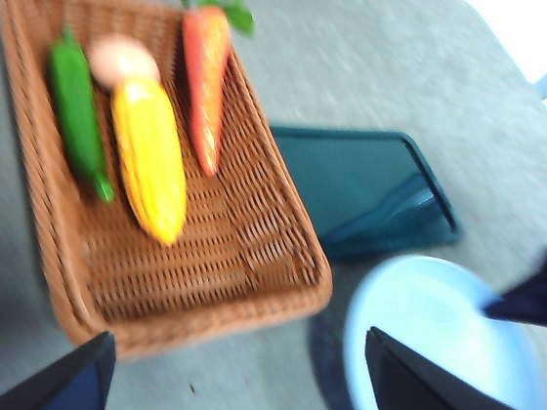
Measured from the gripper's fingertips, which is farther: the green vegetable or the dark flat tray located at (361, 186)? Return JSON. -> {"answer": "dark flat tray"}
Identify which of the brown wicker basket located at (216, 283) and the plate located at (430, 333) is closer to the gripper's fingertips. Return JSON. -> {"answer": "brown wicker basket"}
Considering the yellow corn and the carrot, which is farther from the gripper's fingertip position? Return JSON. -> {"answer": "carrot"}
